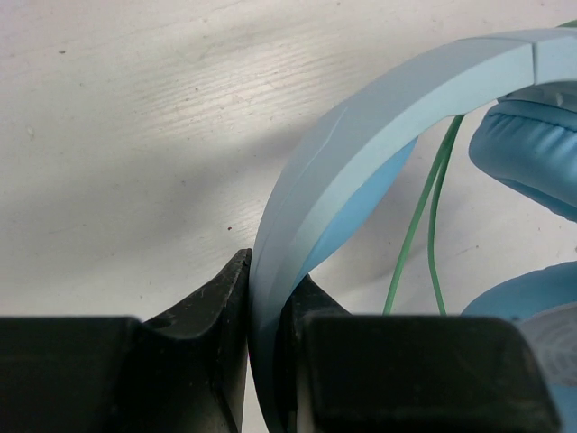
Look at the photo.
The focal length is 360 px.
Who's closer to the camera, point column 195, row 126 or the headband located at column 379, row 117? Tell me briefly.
Should be the headband located at column 379, row 117.
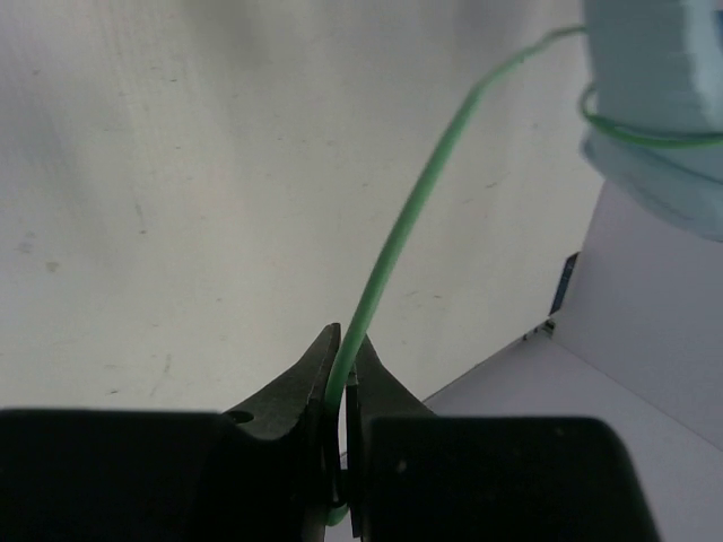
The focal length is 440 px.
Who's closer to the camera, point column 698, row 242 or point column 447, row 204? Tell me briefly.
Should be point column 447, row 204.
